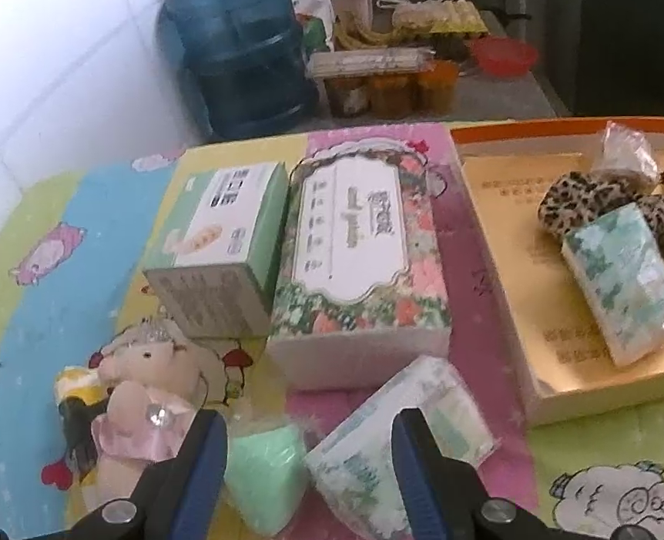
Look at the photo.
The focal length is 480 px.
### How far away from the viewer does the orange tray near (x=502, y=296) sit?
About 23.8 cm.

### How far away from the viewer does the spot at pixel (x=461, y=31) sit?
About 122.3 cm.

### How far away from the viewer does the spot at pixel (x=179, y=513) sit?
About 7.7 cm.

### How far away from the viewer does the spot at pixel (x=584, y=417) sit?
About 20.8 cm.

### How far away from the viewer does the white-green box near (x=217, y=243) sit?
About 24.4 cm.

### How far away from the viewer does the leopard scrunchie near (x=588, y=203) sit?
About 27.5 cm.

